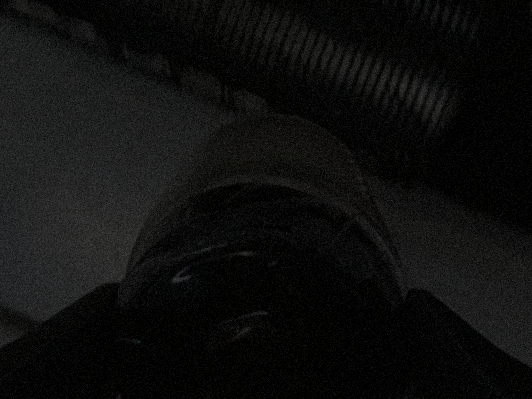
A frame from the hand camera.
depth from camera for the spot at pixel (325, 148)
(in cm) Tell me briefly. About 18 cm from the camera.
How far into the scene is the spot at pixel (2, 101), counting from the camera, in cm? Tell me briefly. The depth is 36 cm.
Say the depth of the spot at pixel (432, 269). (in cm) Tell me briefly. Approximately 34 cm.
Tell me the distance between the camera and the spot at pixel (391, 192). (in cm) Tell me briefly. Its depth is about 35 cm.
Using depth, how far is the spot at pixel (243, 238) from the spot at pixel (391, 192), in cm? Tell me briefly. Roughly 23 cm in a straight line.
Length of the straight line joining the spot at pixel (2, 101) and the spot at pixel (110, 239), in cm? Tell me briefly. Looks like 9 cm.
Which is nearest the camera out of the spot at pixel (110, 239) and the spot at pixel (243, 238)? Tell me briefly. The spot at pixel (243, 238) is nearer.
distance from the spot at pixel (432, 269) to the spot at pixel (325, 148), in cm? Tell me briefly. Approximately 18 cm.
